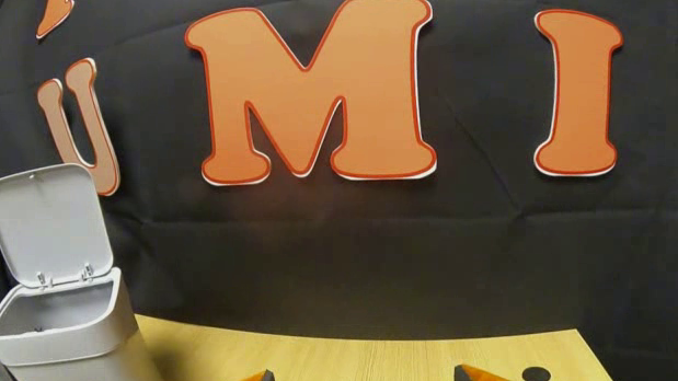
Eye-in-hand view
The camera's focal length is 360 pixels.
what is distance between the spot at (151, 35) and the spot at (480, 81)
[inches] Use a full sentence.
The distance separating the spot at (151, 35) and the spot at (480, 81) is roughly 21.4 inches.
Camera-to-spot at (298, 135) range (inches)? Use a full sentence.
The distance between the camera and the spot at (298, 135) comes out to 20.7 inches.
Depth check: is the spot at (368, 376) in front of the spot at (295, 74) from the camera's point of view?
No
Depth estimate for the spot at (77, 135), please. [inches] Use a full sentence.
From where the picture was taken, the spot at (77, 135) is about 22.4 inches away.
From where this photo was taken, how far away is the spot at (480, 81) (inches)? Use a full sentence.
The z-distance from the camera to the spot at (480, 81) is 18.0 inches.
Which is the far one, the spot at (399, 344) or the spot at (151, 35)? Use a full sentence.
Comparing how far the spot at (399, 344) and the spot at (151, 35) are from the camera, the farther is the spot at (399, 344).
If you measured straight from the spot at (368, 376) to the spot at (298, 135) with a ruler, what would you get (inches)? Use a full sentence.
The actual distance between the spot at (368, 376) and the spot at (298, 135) is close to 19.5 inches.
